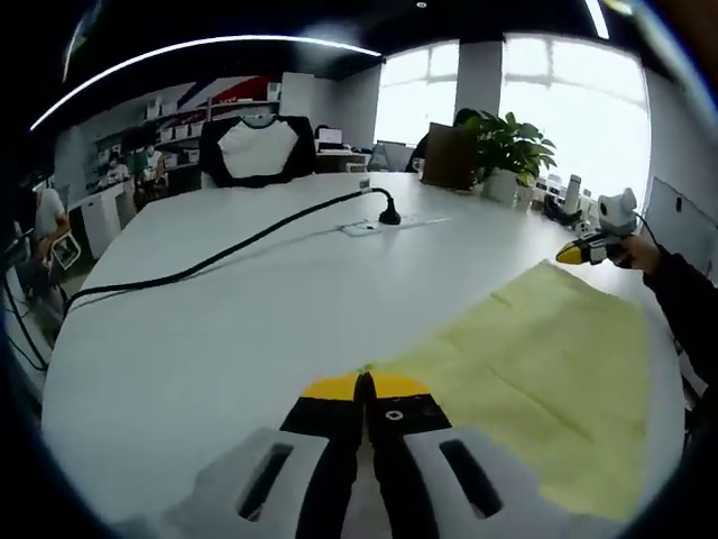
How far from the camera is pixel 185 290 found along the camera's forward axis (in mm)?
189

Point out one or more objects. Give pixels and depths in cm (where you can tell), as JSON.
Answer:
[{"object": "black-and-white shirt", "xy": [256, 148], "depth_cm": 74.8}, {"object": "plug", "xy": [387, 213], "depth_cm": 38.4}, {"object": "flush socket plate", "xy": [365, 228], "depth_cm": 36.0}, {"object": "pale yellow garment", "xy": [539, 371], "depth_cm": 12.9}, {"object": "white table", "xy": [224, 326], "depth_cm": 15.9}, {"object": "black cable", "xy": [224, 253]}]

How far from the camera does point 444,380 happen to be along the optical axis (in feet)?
0.428

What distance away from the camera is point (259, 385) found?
0.121m

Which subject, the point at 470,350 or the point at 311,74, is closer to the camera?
the point at 470,350

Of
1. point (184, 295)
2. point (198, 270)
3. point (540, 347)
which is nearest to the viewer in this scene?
point (540, 347)

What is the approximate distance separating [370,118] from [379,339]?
4592 millimetres

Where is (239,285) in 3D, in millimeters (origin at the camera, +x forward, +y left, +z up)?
(208, 126, -19)

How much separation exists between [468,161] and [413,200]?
0.444 m

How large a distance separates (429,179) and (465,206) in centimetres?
31.7

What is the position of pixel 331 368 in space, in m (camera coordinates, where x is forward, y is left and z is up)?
(0.141, 0.023, -0.066)

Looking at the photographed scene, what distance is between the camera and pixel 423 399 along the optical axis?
8.0 centimetres

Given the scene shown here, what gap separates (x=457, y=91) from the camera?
221.6 centimetres

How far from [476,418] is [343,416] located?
0.279ft

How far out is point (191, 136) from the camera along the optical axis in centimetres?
301.1

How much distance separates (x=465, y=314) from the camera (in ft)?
0.634

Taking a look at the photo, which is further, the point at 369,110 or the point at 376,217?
the point at 369,110

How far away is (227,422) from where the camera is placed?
0.306 ft
